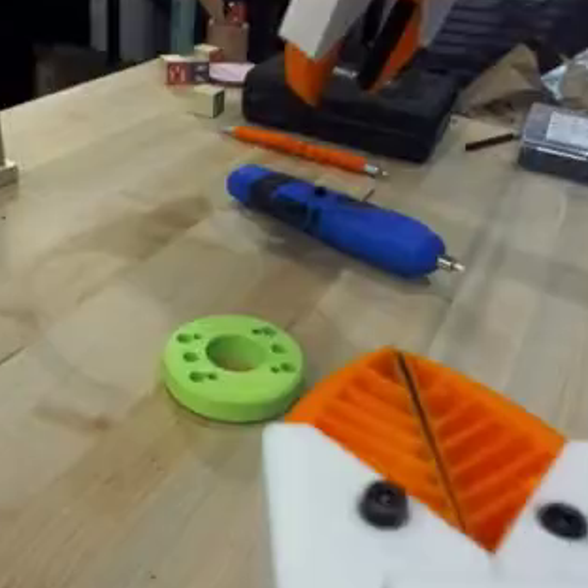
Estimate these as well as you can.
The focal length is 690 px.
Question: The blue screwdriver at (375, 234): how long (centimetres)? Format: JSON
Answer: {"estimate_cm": 22.2}

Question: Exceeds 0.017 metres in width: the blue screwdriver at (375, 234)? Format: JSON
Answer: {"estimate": true}

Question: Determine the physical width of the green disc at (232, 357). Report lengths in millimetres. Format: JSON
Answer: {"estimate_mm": 86}

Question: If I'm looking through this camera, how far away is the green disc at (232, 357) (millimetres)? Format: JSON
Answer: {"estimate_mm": 448}

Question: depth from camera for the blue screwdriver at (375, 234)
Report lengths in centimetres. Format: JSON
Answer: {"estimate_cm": 55.0}

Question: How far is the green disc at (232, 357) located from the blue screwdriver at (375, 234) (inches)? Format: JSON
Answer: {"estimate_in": 7.1}

